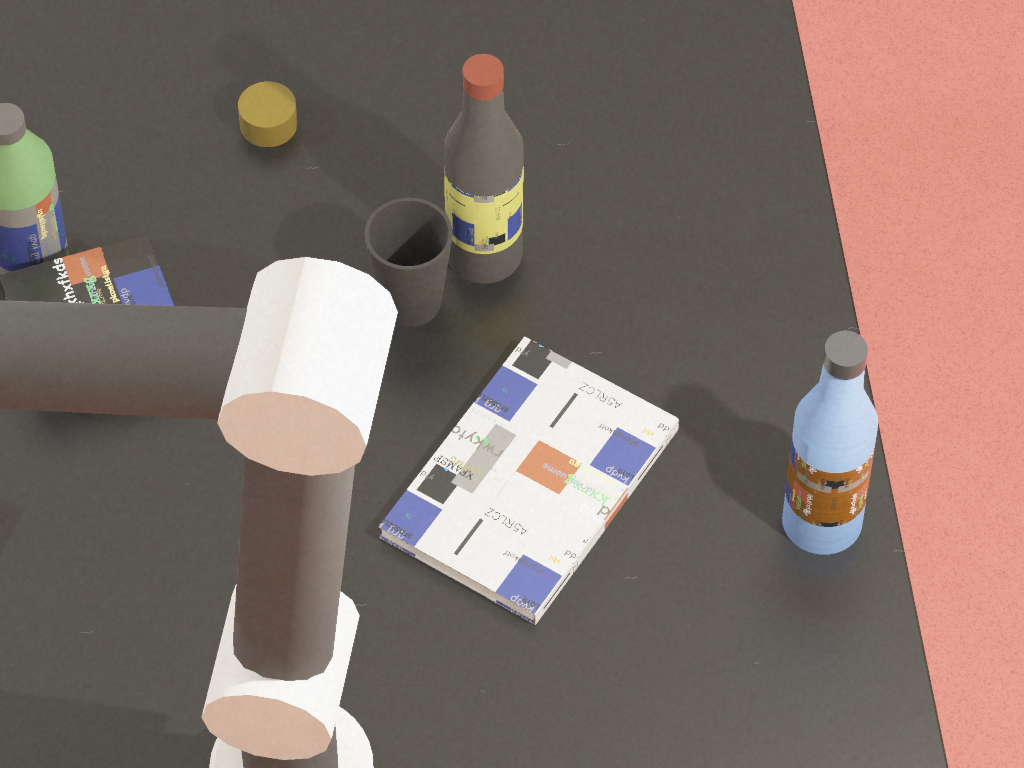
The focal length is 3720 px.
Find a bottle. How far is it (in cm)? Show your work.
Location: (484, 178)
Edge pixels: (444, 168), (522, 168)
Size in the image = 522 − 444 = 78 px
Real size ≈ 5.9 cm
Depth = focal length × real size ÷ size in the image = 3720 × 5.9 ÷ 78 = 281.4 cm
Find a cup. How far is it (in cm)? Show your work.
Location: (410, 256)
Edge pixels: (369, 255), (446, 268)
Size in the image = √((446 − 369)² + (268 − 255)²) = 78 px
Real size ≈ 6.0 cm
Depth = focal length × real size ÷ size in the image = 3720 × 6.0 ÷ 78 = 286.2 cm
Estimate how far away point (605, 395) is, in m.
2.82
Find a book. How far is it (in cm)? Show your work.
Location: (529, 479)
Edge pixels: (456, 425), (602, 531)
Size in the image = √((602 − 456)² + (531 − 425)²) = 180 px
Real size ≈ 14.2 cm
Depth = focal length × real size ÷ size in the image = 3720 × 14.2 ÷ 180 = 293.5 cm
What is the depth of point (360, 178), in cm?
295.4
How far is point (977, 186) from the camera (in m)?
3.74
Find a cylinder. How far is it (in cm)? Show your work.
Location: (267, 114)
Edge pixels: (267, 82), (267, 146)
Size in the image = 146 − 82 = 64 px
Real size ≈ 5.2 cm
Depth = focal length × real size ÷ size in the image = 3720 × 5.2 ÷ 64 = 302.2 cm
